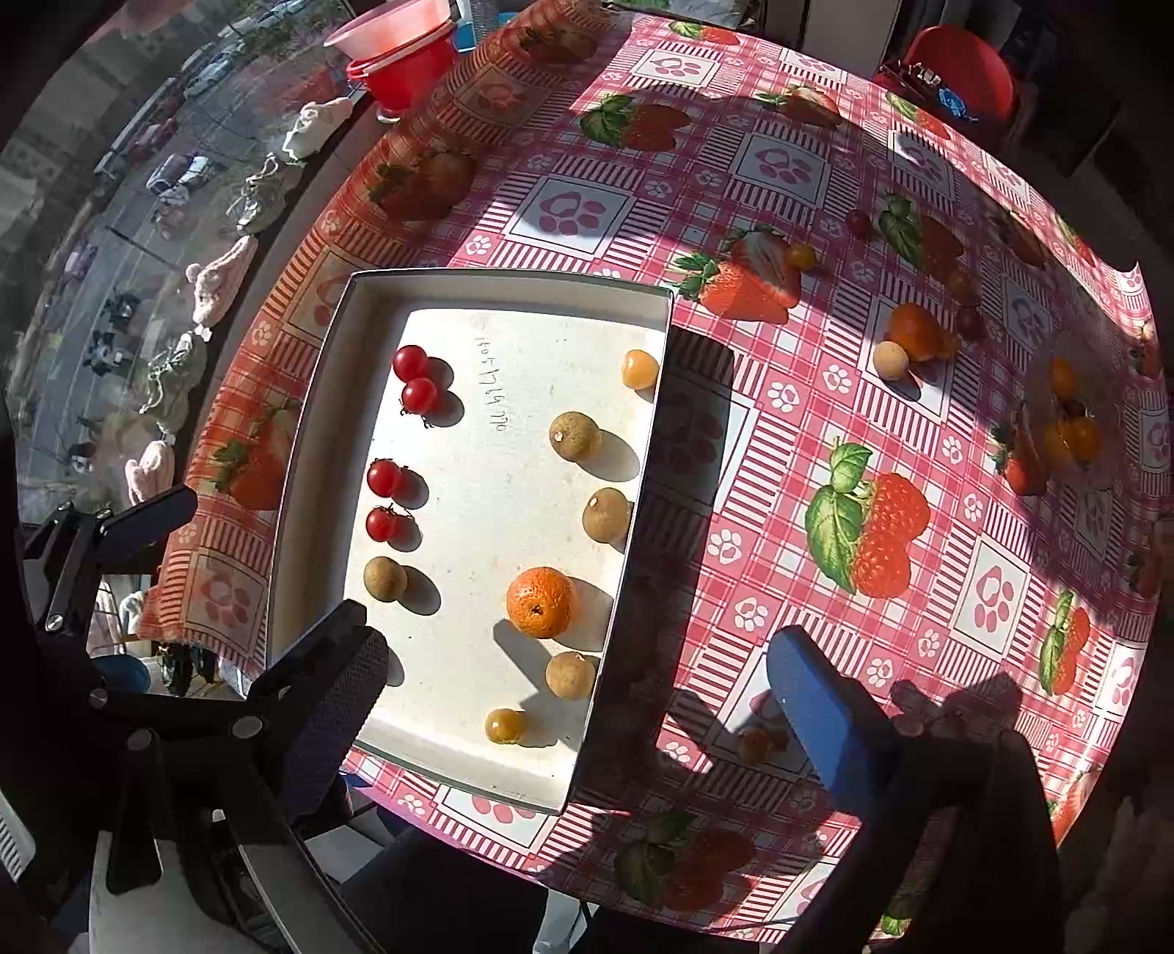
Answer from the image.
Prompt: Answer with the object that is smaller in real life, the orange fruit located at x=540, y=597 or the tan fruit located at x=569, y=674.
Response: The tan fruit

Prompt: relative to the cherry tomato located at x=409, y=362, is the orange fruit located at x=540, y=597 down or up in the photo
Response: Down

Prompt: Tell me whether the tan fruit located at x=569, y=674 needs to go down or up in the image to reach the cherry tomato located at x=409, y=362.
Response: Up

